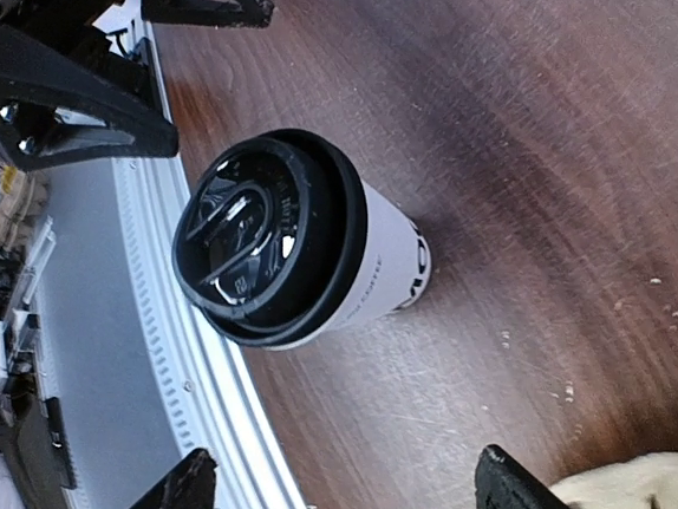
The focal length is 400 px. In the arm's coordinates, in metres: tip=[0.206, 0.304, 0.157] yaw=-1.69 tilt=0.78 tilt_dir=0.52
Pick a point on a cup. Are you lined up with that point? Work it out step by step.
Cup: pixel (293, 252)
Spot straight below the gripper: (474, 391)
Gap right in the picture ≈ -0.027 m
Gap up in the picture ≈ 0.063 m
Picture right, in the arm's axes = (cos(yaw), sin(yaw)) = (cos(-1.69), sin(-1.69)) = (-0.119, -0.993)
Picture up, in the arm's axes = (-sin(yaw), cos(yaw)) = (0.993, -0.119)
Move = gap right × picture right + gap up × picture up = -0.027 × (-0.119, -0.993) + 0.063 × (0.993, -0.119) = (0.066, 0.019) m
Goal = tip + move = (0.206, 0.304) + (0.066, 0.019) = (0.272, 0.323) m
Length of the move = √(0.066² + 0.019²) = 0.069 m
Lined up (within 0.02 m)? 0.069 ≥ 0.02, so no
